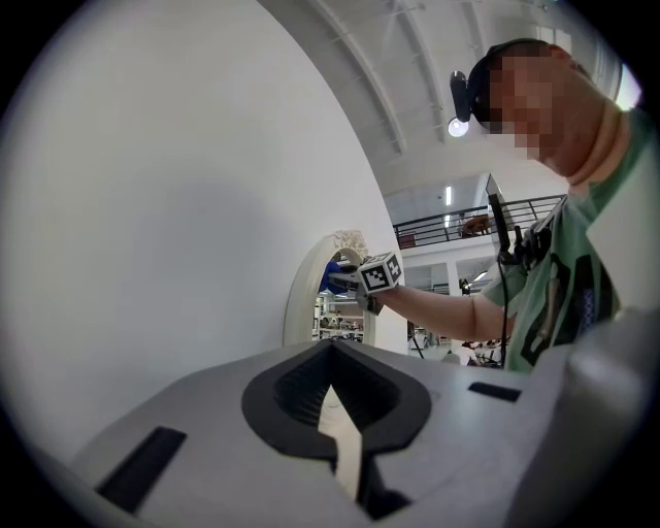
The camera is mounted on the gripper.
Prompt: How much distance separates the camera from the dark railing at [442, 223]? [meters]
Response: 3.65

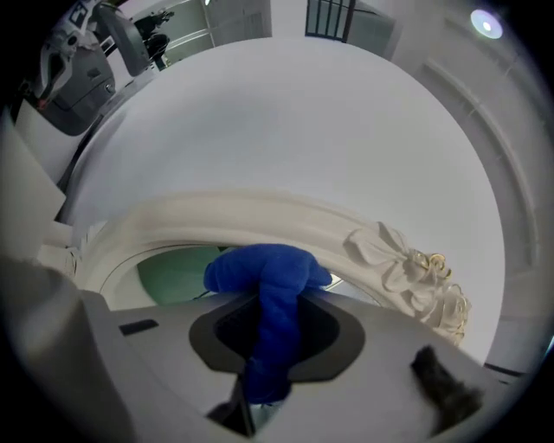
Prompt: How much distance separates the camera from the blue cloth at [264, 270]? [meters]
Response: 0.09

